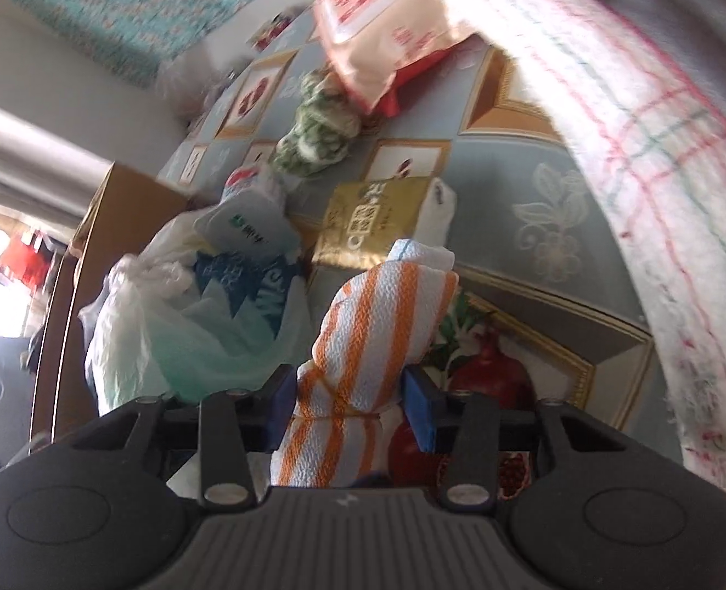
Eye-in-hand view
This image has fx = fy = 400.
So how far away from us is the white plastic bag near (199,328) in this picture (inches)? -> ~10 inches
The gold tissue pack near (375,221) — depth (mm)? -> ~216 millimeters
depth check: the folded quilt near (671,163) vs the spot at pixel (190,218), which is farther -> The spot at pixel (190,218)
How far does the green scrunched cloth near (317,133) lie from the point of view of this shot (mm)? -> ~274 millimeters
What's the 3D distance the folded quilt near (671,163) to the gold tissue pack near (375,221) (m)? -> ~0.15 meters
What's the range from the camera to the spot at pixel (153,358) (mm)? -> ~222 millimeters
